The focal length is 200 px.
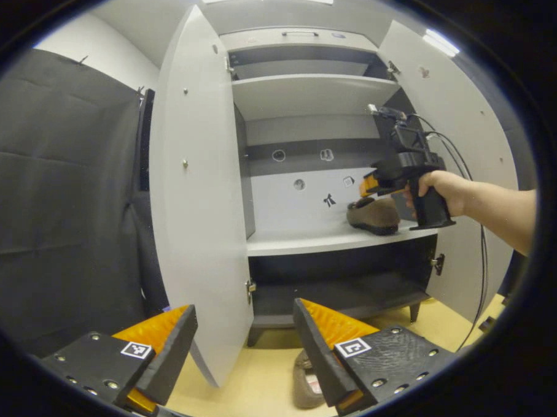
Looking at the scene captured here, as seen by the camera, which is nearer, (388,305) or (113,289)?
(388,305)

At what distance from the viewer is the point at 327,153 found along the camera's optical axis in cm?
61.9

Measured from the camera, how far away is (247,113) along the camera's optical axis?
1.994ft

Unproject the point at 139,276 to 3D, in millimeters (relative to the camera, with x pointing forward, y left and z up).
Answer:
(938, 852, -504)

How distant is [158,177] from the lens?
5.60 inches

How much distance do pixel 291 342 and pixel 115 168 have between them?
51.79 inches

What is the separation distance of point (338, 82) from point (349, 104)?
144mm

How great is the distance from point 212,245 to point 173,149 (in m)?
0.145

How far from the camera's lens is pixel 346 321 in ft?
0.343

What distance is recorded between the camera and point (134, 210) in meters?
0.971

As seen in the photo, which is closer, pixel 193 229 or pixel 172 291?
pixel 172 291

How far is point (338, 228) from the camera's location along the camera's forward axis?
1.943 feet

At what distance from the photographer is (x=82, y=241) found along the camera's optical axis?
0.594m

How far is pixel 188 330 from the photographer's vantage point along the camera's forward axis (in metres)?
0.107

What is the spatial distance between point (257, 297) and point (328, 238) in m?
0.278

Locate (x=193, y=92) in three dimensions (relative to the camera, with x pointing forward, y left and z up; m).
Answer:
(0.208, 0.107, 0.183)

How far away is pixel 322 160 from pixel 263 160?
0.651 ft

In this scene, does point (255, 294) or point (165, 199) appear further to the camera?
point (255, 294)

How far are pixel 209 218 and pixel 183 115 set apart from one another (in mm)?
148

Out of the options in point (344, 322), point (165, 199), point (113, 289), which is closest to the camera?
point (344, 322)

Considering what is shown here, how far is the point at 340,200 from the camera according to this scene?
2.012 feet

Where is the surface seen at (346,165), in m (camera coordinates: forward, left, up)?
(0.610, -0.230, 0.156)

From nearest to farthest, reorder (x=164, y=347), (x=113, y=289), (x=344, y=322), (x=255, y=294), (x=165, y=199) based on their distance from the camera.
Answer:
1. (x=164, y=347)
2. (x=344, y=322)
3. (x=165, y=199)
4. (x=255, y=294)
5. (x=113, y=289)
